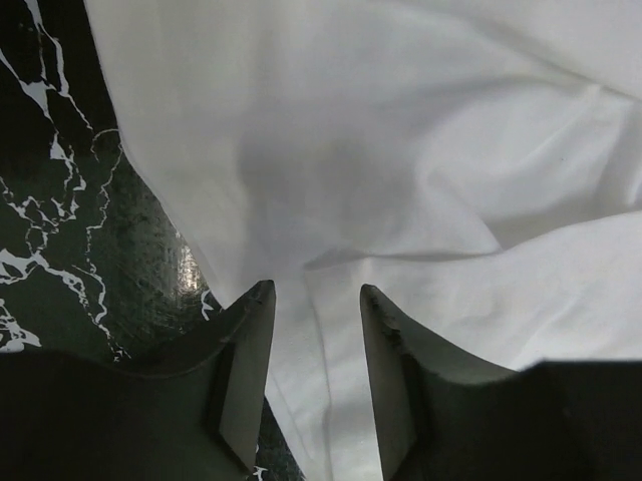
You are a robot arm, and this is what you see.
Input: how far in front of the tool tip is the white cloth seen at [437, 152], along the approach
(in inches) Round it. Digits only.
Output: 2
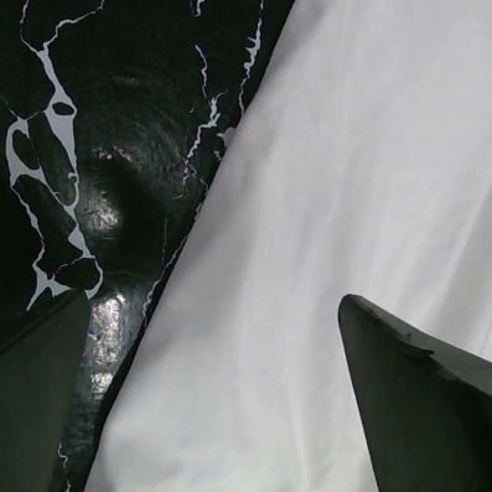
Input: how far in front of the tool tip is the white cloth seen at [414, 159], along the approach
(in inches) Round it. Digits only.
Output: 4
